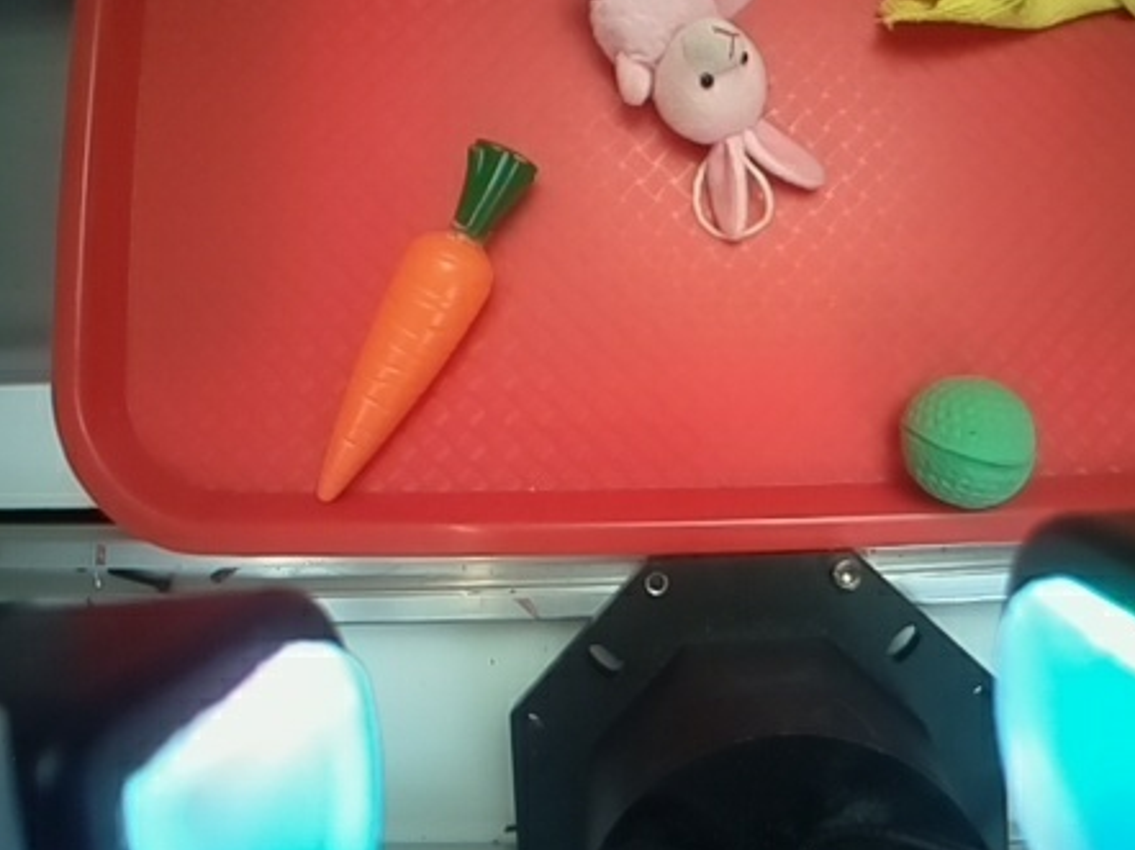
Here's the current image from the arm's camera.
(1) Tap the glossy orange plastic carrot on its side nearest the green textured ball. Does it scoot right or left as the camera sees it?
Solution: left
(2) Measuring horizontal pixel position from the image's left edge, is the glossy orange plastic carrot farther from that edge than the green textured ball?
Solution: no
